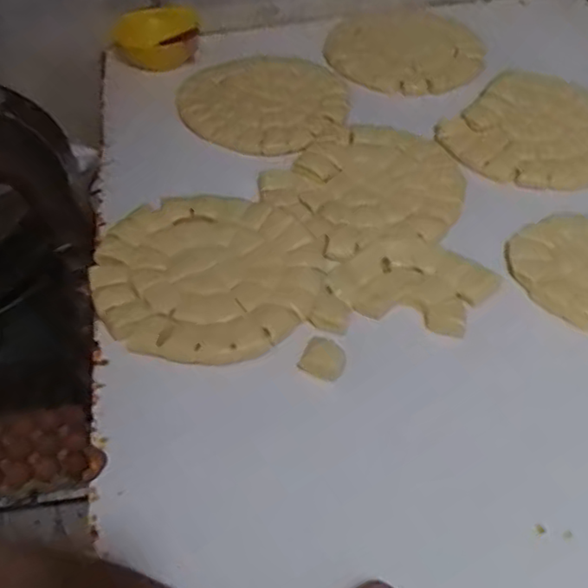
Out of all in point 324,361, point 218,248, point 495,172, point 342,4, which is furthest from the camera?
point 342,4

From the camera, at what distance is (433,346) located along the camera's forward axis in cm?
79.4

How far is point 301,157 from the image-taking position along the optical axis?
103.6 centimetres

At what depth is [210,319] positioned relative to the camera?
2.713ft

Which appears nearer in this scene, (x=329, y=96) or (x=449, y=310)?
(x=449, y=310)

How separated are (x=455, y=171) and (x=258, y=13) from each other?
0.652 m

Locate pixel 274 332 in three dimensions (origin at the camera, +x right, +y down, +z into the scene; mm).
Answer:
(-23, 47, 812)

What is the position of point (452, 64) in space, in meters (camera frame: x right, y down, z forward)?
(0.277, -0.401, 1.207)

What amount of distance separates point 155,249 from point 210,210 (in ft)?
0.330

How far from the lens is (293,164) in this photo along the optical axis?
3.360ft

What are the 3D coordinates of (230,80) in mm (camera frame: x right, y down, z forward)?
(-108, -365, 1168)

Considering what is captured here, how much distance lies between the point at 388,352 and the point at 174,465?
27.4cm

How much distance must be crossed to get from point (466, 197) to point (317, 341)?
0.349 meters

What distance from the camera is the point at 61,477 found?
1.156 meters

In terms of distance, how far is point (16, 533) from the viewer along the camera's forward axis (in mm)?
1144

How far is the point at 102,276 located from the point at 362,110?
1.728ft

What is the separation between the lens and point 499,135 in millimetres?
1076

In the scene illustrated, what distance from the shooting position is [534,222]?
3.115 ft

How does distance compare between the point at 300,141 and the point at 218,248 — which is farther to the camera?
the point at 300,141

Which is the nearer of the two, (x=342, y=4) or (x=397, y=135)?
(x=397, y=135)

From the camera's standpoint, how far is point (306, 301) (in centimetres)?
84.2

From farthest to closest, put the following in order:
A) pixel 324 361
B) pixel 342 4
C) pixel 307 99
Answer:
pixel 342 4
pixel 307 99
pixel 324 361

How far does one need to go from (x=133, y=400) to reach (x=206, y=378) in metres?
0.084
